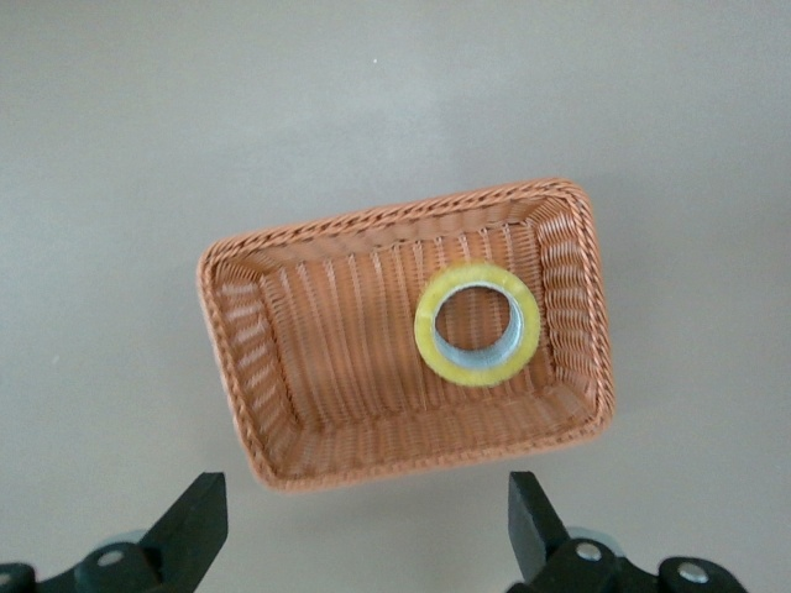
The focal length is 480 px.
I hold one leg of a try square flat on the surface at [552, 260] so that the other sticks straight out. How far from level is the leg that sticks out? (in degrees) approximately 21°
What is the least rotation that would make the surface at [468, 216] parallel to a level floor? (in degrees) approximately 70°
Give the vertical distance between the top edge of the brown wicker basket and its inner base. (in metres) approximately 0.062 m
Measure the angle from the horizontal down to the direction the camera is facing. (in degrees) approximately 80°
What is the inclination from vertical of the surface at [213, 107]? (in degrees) approximately 90°
